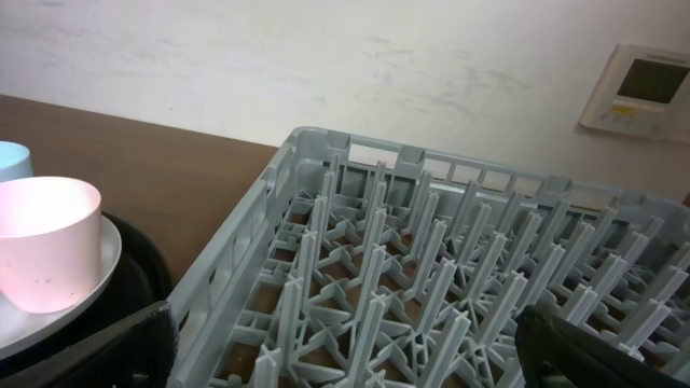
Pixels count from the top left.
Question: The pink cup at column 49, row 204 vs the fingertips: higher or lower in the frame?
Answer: higher

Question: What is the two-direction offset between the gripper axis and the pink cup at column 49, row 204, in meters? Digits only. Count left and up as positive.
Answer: +0.23, -0.05

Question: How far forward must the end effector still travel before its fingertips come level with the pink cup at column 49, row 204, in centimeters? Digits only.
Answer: 17

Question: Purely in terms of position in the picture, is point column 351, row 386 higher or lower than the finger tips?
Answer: lower

